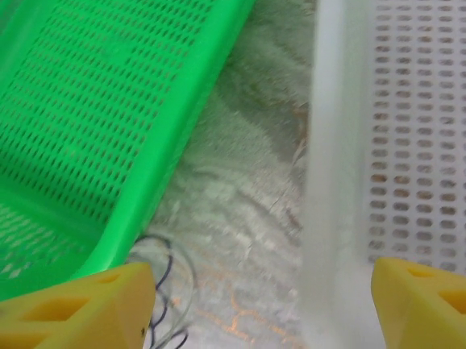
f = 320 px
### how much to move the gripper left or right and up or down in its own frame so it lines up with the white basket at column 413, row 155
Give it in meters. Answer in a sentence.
The in-plane displacement from the gripper axis to the white basket at column 413, row 155 amounts to 0.112 m to the right and 0.026 m down.

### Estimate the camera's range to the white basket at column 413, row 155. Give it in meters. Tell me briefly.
Looks like 0.229 m.

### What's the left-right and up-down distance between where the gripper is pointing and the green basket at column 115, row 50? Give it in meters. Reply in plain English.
0.128 m to the left and 0.038 m up to line up with the green basket at column 115, row 50.

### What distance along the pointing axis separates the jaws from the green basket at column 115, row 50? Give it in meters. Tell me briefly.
0.224 m along the approach axis.

